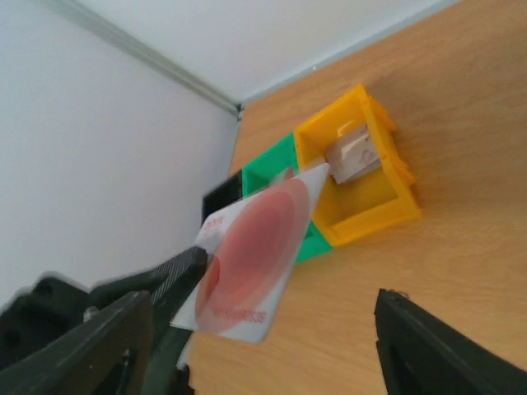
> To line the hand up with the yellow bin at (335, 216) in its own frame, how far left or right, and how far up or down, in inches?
You'd move 3.9 inches right and 5.8 inches down.
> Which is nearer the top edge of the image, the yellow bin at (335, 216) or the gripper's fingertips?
The yellow bin at (335, 216) is nearer the top of the image than the gripper's fingertips.
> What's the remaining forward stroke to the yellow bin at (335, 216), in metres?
About 0.318 metres.
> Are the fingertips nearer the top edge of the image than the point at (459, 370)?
Yes.
